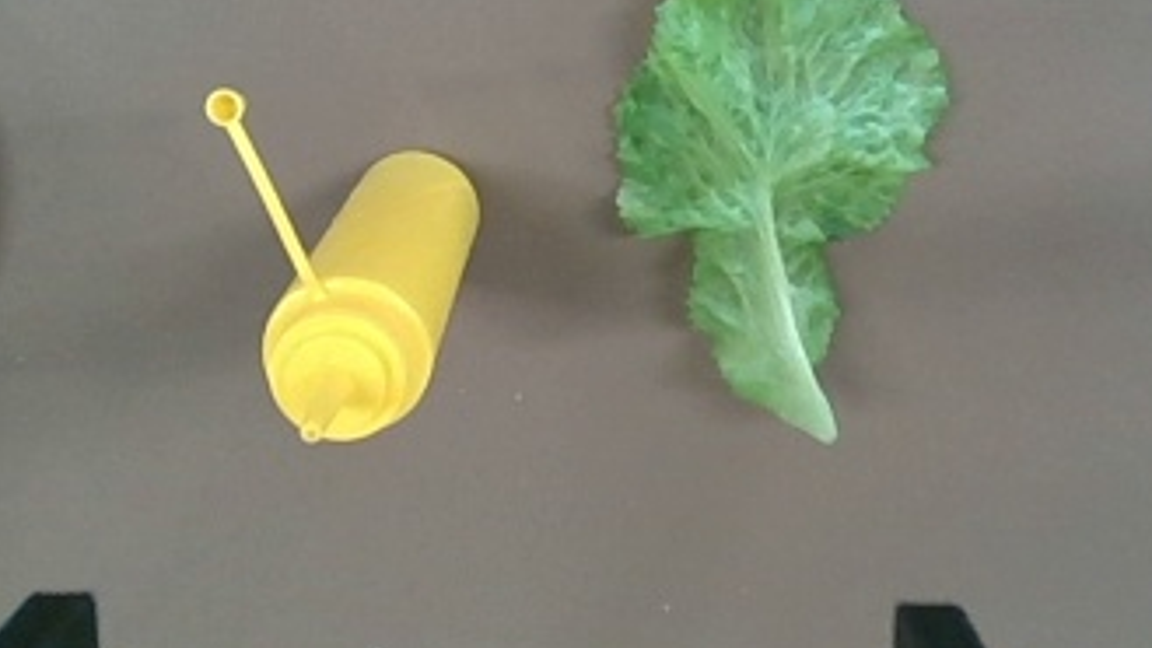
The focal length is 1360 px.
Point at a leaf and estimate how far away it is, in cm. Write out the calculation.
Pixel: (772, 155)
Opposite edges: (615, 129), (879, 221)
Size in the image = √((879 - 615)² + (221 - 129)²) = 280 px
Real size ≈ 10.4 cm
Depth = focal length × real size / size in the image = 1360 × 10.4 / 280 = 50.5 cm
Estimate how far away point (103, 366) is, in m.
0.53
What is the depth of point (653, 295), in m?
0.52
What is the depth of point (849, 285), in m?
0.52
